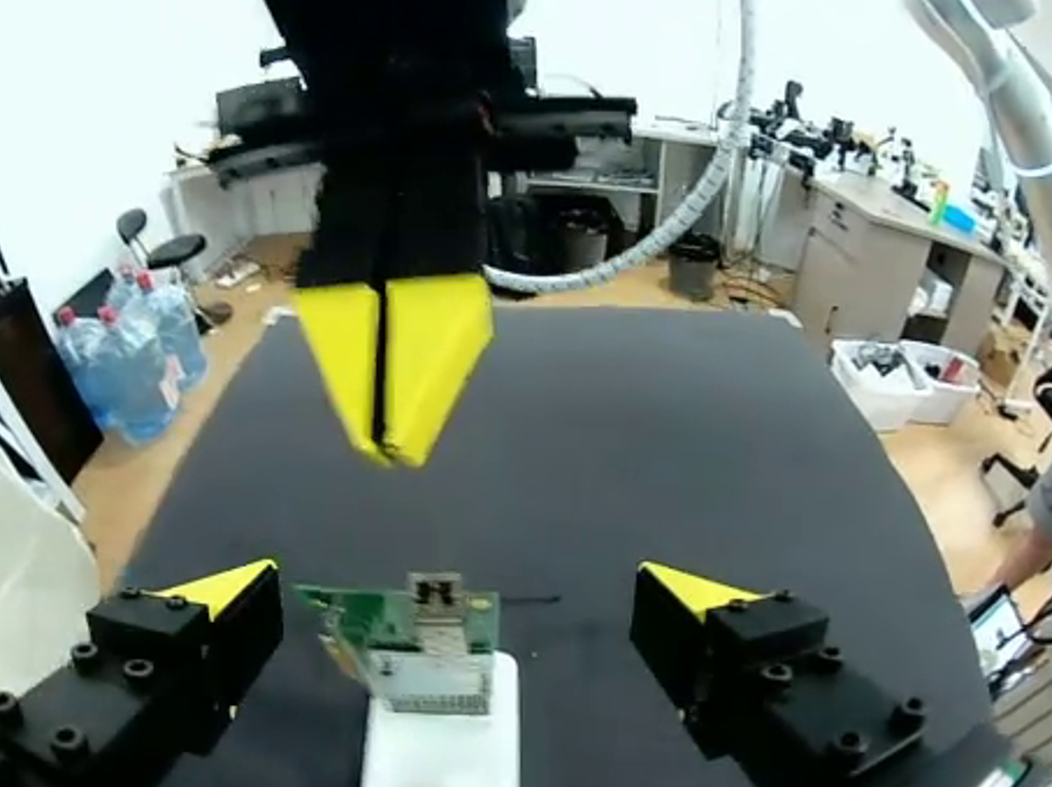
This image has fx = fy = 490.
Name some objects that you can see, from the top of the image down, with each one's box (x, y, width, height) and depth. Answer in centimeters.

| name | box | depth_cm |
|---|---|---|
| black office chair | [116, 209, 116, 125] | 192.9 |
| black trash bin | [669, 232, 51, 70] | 204.6 |
| large water bottle | [137, 272, 72, 120] | 159.1 |
| large water bottle | [98, 306, 81, 140] | 147.4 |
| large water bottle | [56, 306, 53, 121] | 140.3 |
| green circuit board | [295, 578, 204, 77] | 15.4 |

